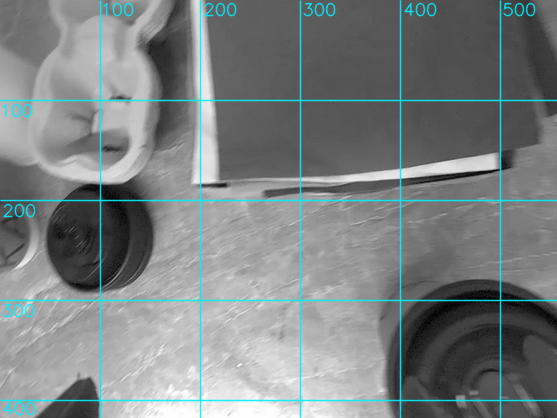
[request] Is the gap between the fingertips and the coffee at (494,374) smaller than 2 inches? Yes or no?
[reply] No
